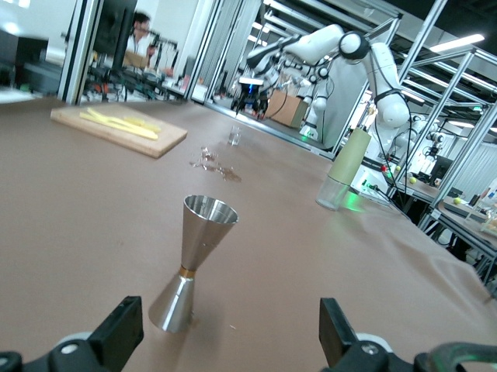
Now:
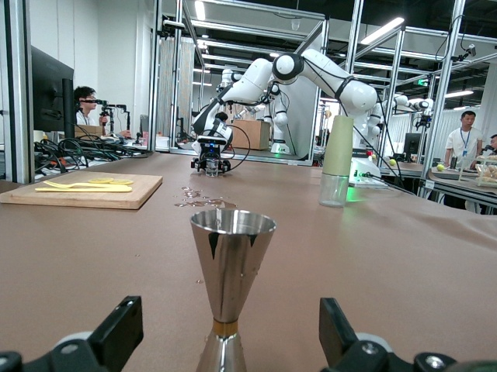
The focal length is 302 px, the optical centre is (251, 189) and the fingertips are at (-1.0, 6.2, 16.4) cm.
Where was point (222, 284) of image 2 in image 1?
[192, 244]
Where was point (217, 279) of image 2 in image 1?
[190, 240]
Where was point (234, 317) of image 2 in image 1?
[194, 268]
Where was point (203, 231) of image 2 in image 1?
[188, 210]
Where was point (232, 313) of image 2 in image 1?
[193, 265]
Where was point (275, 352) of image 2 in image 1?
[219, 301]
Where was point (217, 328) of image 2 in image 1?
[181, 271]
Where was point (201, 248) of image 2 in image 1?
[187, 218]
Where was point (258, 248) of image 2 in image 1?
[220, 232]
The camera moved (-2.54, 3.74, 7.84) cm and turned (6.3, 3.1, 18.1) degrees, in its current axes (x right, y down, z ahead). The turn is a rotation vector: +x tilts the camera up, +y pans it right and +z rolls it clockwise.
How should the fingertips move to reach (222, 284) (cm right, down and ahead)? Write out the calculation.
Match in image 1: (192, 244)
Lens distortion: small
Corrected for the turn = (192, 244) rotated by (-6.3, -3.1, -18.1) degrees = (199, 298)
Shift in x = 199 - 222 = -23 px
Pixels from centre = 199 - 251 = -52 px
Depth = (focal length · move right - pixels from centre · move ahead) / shift = (302 · (-2.54) - (-52) · 7.84) / (-23) = (-767.08 - (-407.68)) / (-23) = -359.4 / (-23) = 15.6 cm
Right of the camera = (x - centre x) · depth / focal length = (222 - 251) · 15.6 / 302 = -1.5 cm
Down from the camera = (y - centre y) · depth / focal length = (284 - 189) · 15.6 / 302 = 4.9 cm
From the fingertips = (right, down, depth) - fingertips = (-1.5, 4.9, 15.6) - (-1.0, 6.2, 16.4) = (-0.5, -1.3, -0.8) cm
Between the fingers? maybe
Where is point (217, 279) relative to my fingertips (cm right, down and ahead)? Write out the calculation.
Match in image 1: (190, 240)
Lens distortion: small
Corrected for the turn = (190, 240) rotated by (-6.3, -3.1, -18.1) degrees = (196, 295)
Shift in x = 196 - 217 = -21 px
Pixels from centre = 196 - 251 = -55 px
Depth = (focal length · move right - pixels from centre · move ahead) / shift = (302 · (-2.54) - (-55) · 7.84) / (-21) = (-767.08 - (-431.2)) / (-21) = -335.88 / (-21) = 16.0 cm
Right of the camera = (x - centre x) · depth / focal length = (217 - 251) · 16.0 / 302 = -1.8 cm
Down from the camera = (y - centre y) · depth / focal length = (279 - 189) · 16.0 / 302 = 4.8 cm
From the fingertips = (right, down, depth) - fingertips = (-1.8, 4.8, 16.0) - (-1.0, 6.2, 16.4) = (-0.8, -1.4, -0.4) cm
Between the fingers? maybe
